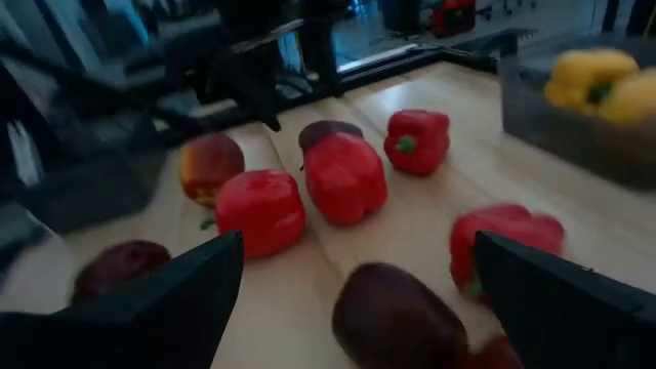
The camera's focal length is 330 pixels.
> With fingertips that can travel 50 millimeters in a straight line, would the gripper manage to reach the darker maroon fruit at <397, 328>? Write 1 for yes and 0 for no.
0
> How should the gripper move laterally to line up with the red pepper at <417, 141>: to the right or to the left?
Right.
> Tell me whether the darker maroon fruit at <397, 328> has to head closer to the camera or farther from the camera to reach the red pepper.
Farther.
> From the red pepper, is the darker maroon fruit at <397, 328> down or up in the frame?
Down.
